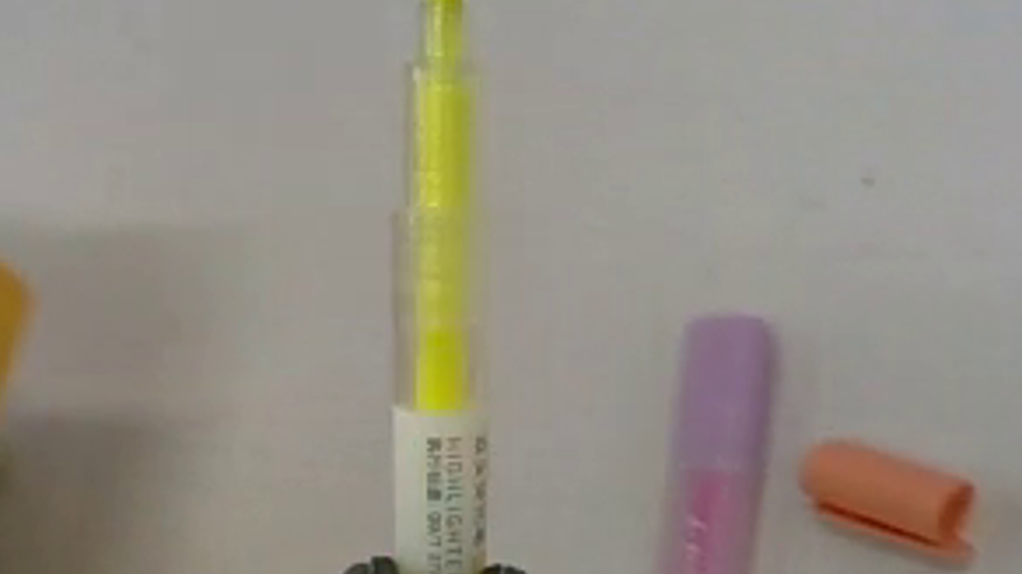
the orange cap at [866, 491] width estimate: 21 mm
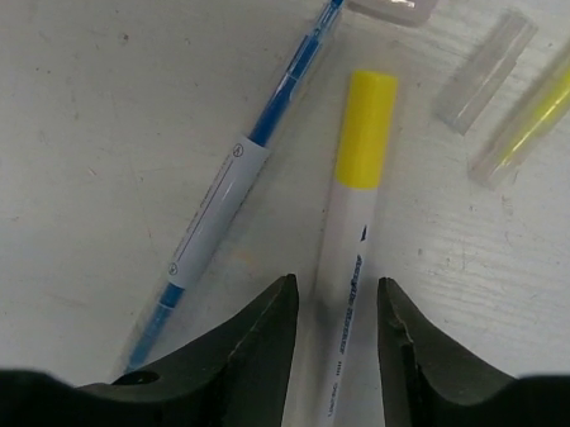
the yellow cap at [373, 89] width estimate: 12 mm
